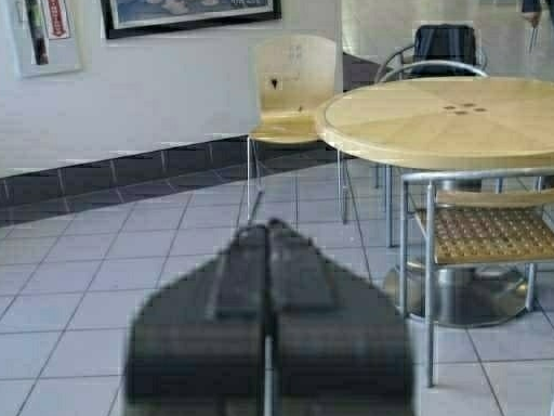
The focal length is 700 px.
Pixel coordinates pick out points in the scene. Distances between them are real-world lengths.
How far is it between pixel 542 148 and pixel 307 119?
138.6cm

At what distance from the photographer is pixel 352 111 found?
7.222 ft

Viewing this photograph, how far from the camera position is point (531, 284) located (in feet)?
7.342

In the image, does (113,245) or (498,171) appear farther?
(113,245)

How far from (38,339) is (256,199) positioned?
1200 mm

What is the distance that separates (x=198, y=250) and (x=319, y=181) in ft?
2.700

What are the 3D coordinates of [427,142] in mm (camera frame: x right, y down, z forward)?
(402, -175, 1856)

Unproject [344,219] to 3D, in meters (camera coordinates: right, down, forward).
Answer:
(0.283, 0.047, 2.932)

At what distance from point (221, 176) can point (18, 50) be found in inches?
43.41

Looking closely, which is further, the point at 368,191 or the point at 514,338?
the point at 368,191

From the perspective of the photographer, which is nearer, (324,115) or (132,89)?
(324,115)

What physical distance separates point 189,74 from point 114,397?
189.1cm

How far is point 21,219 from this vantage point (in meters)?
3.249

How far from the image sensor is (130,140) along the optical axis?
3456mm

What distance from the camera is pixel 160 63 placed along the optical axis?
338.3 cm

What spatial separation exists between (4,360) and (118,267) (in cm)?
62.2

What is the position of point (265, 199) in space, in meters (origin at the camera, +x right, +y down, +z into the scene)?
(-0.052, -0.037, 3.205)

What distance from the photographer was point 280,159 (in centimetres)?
366.5

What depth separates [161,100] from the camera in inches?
135.32

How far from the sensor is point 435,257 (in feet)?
6.033

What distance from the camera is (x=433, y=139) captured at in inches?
74.17
